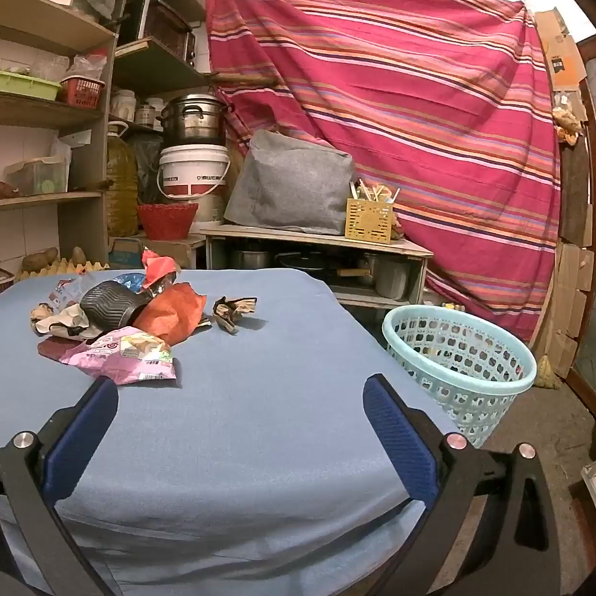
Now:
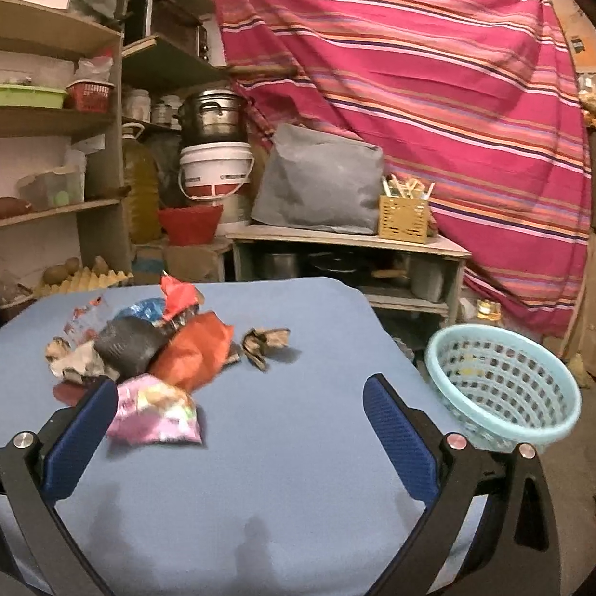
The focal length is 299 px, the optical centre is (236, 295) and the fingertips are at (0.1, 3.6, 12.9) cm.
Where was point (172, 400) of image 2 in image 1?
[151, 345]
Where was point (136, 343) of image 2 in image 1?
[119, 303]
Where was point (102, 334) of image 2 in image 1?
[87, 295]
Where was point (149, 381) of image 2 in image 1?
[131, 330]
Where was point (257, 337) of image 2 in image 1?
[227, 305]
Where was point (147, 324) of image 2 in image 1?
[128, 290]
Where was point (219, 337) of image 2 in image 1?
[193, 305]
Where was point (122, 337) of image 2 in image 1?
[106, 297]
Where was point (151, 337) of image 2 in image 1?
[133, 299]
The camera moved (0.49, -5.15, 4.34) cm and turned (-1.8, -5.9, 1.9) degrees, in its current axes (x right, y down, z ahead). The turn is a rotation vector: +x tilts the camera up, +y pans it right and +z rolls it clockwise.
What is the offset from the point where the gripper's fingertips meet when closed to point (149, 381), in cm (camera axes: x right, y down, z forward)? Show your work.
Same point in image 1: (131, 330)
Lens distortion: small
Corrected for the turn = (131, 330) rotated by (1.8, 5.9, -1.9) degrees = (166, 322)
Disparity in y = 322 − 381 = -59 px
Pixels from centre = 322 − 295 = 27 px
Depth = (focal length × move down − pixels from centre × move ahead) / disparity = (299 × (-5.15) − 27 × 4.34) / (-59) = (-1539.85 − 117.18) / (-59) = -1657.03 / (-59) = 28.1 cm
Right of the camera ≈ -8.7 cm
Down from the camera ≈ 8.6 cm
From the fingertips = (right, down, depth) − fingertips = (-8.7, 8.6, 28.1) − (0.1, 3.6, 12.9) = (-8.8, 5.0, 15.2) cm
Between the fingers? no
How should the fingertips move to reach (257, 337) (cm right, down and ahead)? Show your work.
Same point in image 1: (227, 305)
Lens distortion: small
Corrected for the turn = (227, 305) rotated by (1.8, 5.9, -1.9) degrees = (258, 295)
Disparity in y = 295 − 337 = -42 px
Pixels from centre = 295 − 295 = 0 px
Depth = (focal length × move down − pixels from centre × move ahead) / disparity = (299 × (-5.15) − 0 × 4.34) / (-42) = (-1539.85 − 0) / (-42) = -1539.85 / (-42) = 36.7 cm
Right of the camera = (x − centre x) × depth / focal length = (257 − 236) × 36.7 / 299 = 2.6 cm
Down from the camera = (y − centre y) × depth / focal length = (337 − 295) × 36.7 / 299 = 5.2 cm
From the fingertips = (right, down, depth) − fingertips = (2.6, 5.2, 36.7) − (0.1, 3.6, 12.9) = (2.5, 1.6, 23.8) cm
Between the fingers? no
